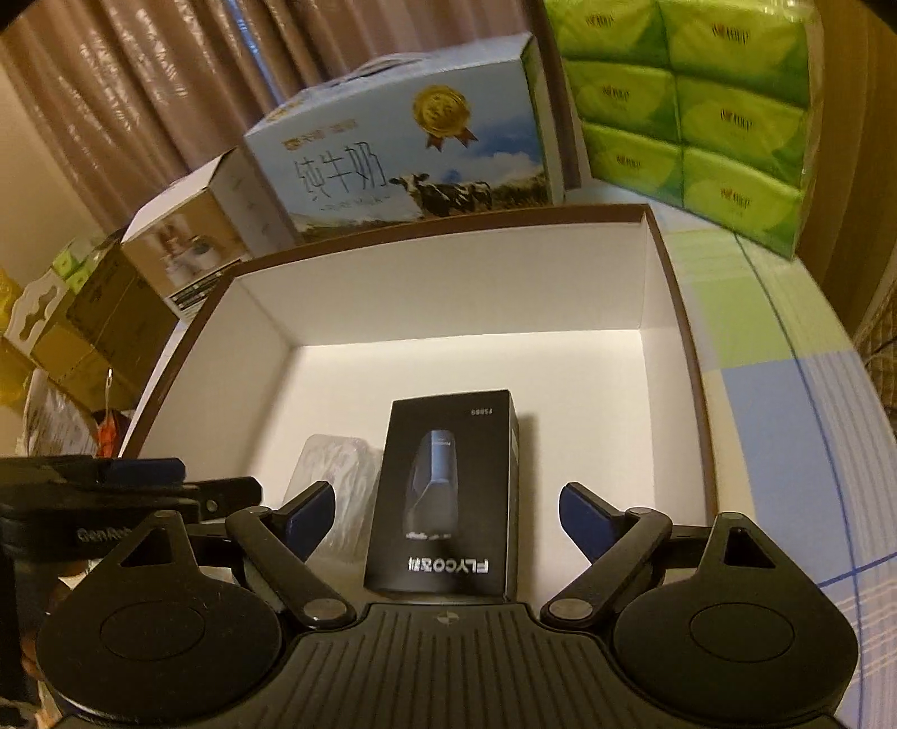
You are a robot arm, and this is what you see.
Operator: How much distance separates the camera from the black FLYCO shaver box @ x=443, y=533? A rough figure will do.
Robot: approx. 217 millimetres
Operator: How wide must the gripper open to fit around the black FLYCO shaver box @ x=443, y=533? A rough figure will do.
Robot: approx. 83 millimetres
